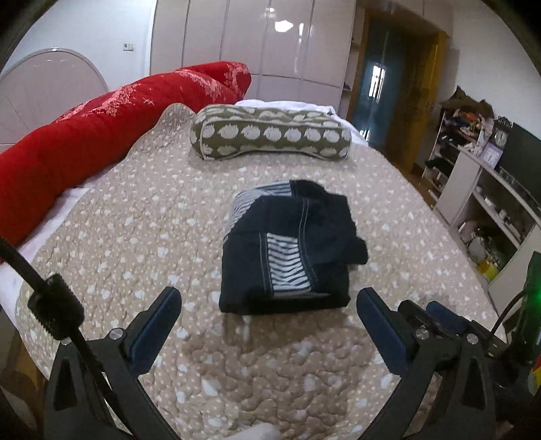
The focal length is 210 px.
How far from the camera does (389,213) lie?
36.0 centimetres

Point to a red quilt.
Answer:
(84,135)

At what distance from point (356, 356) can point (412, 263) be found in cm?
19.0

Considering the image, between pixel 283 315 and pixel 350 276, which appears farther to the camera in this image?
pixel 350 276

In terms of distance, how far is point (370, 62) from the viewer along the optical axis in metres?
2.045

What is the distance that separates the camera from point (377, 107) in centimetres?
251.4

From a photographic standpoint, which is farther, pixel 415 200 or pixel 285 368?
pixel 415 200

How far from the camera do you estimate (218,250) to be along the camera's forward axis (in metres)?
0.259

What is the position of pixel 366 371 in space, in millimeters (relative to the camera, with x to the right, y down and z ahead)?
(98, 145, 156)

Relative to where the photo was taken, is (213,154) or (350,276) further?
(213,154)

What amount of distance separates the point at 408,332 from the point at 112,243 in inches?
13.37

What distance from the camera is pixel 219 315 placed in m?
0.195

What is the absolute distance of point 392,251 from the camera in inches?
11.25

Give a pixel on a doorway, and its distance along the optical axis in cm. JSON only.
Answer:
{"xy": [382, 84], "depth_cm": 226.0}

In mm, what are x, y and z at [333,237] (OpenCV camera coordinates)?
(69, 10, 216)

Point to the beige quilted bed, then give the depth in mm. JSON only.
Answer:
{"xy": [135, 237], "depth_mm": 260}

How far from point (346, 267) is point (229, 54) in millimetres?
2281

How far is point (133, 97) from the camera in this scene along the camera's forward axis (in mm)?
425

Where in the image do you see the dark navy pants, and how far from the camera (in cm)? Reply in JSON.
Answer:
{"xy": [290, 250], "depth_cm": 21.0}

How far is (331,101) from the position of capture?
6.053ft

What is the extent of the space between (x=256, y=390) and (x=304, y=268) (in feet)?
0.411
